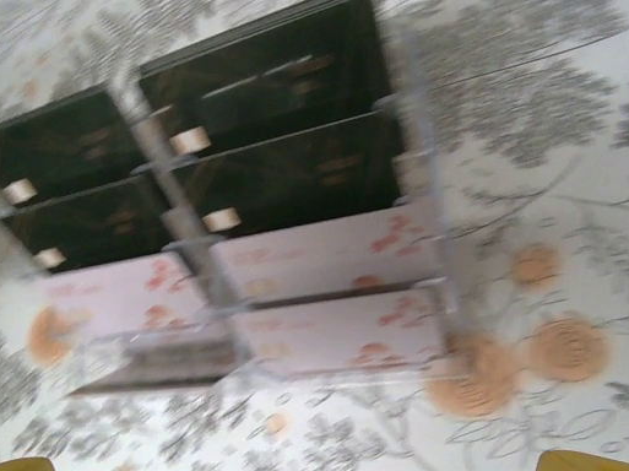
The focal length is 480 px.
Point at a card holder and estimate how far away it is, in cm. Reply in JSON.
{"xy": [72, 146], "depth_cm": 19.7}
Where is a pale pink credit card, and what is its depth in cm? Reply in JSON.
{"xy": [378, 248], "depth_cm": 18.1}
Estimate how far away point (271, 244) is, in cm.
18.9
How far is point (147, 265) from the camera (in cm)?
20.8
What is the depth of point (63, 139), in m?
0.20
